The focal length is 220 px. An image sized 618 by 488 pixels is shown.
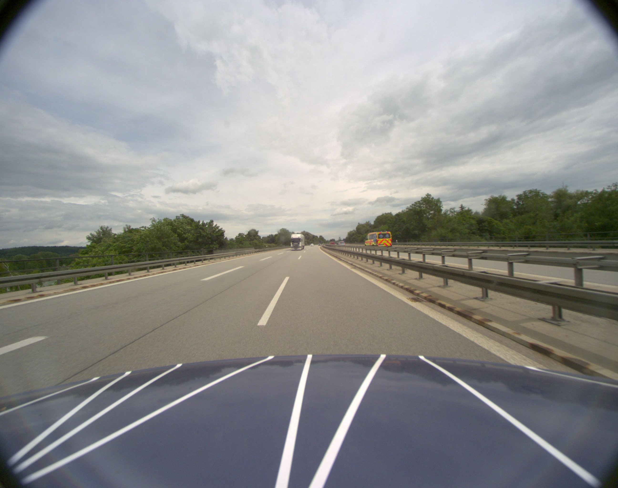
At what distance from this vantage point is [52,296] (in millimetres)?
7403

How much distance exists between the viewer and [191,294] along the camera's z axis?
748cm

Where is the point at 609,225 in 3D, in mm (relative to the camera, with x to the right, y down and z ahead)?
(57664, -4038, 41829)

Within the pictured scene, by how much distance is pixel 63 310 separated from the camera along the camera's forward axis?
598 cm

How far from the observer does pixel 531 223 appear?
184ft

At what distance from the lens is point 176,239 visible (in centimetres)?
4618

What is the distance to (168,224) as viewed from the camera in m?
50.0

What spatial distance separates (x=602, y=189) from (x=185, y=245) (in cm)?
8290

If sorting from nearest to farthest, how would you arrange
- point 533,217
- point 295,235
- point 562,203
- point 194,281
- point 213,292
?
point 213,292
point 194,281
point 295,235
point 533,217
point 562,203

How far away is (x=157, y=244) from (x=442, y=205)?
76.3 m

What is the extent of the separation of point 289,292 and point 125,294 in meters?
5.93

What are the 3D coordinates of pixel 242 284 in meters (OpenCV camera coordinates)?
(-2.82, 1.61, 9.08)

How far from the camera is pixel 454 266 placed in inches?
372

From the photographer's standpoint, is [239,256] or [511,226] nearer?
[239,256]

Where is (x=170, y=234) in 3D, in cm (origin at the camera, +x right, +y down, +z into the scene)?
(-2838, -248, 4399)

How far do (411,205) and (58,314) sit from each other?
2819 inches

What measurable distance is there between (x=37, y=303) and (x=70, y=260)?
3.70 meters

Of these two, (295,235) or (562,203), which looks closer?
(295,235)

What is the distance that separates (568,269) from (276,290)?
23.9 ft

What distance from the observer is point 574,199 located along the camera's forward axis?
2639 inches

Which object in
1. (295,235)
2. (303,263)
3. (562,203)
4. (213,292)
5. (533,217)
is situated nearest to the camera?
(213,292)

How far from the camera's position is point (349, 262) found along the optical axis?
52.7 feet
